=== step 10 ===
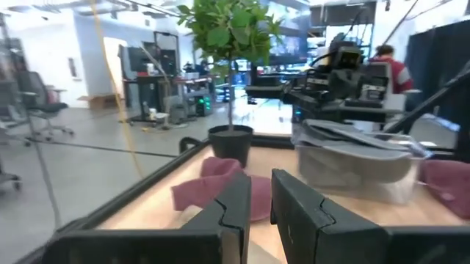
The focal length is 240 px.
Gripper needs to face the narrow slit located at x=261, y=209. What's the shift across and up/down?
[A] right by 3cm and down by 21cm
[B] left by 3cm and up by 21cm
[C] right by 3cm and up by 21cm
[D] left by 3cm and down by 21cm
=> [A]
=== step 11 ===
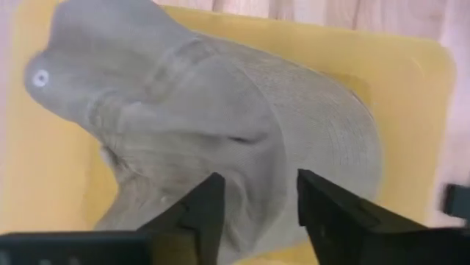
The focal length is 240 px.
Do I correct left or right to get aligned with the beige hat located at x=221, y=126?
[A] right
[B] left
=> [B]
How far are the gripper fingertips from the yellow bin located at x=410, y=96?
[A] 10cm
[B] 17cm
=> [B]
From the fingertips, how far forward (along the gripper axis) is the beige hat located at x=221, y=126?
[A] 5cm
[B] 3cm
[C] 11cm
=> [B]
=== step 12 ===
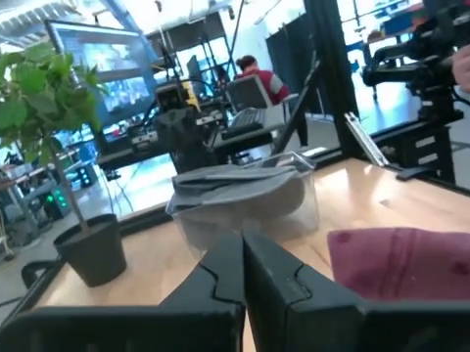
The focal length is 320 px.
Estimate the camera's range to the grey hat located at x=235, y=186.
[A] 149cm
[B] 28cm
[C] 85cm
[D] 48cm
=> [D]
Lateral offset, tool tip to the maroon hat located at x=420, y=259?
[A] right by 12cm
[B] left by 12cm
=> [A]
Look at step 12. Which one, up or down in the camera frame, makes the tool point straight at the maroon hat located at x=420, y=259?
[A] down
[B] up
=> [A]
